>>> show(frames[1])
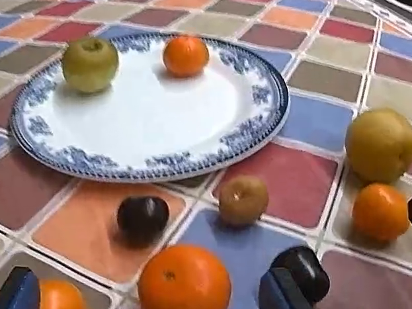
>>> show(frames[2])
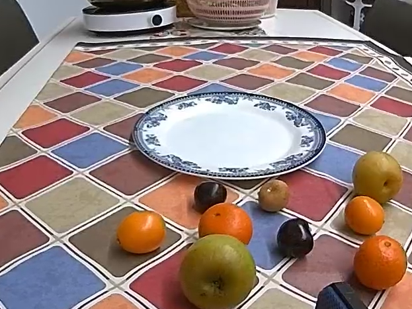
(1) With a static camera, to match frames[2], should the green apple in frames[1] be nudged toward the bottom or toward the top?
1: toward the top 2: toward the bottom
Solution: 2
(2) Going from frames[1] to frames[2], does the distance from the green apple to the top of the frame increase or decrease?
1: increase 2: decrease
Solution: 1
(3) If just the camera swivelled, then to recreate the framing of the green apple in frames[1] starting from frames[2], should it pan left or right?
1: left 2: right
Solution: 2
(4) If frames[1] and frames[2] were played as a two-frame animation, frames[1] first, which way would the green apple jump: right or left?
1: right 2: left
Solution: 1
